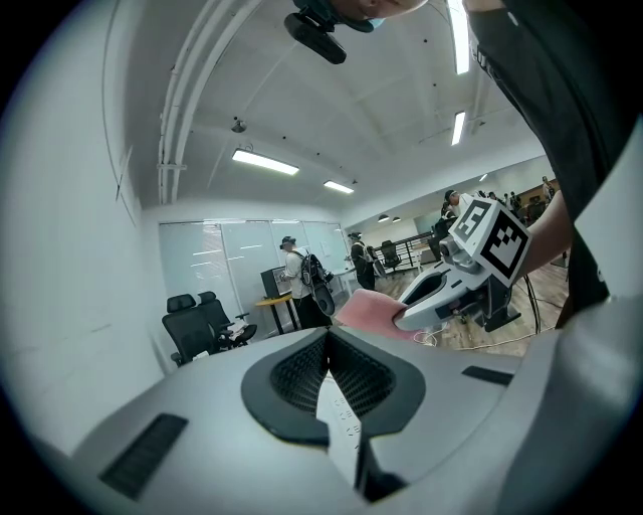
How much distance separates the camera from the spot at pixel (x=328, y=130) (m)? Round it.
~2.7 m

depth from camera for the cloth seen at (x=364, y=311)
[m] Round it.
~0.2 m

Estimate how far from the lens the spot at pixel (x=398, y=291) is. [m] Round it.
~3.2 m

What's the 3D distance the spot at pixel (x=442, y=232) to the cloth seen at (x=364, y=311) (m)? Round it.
~1.7 m

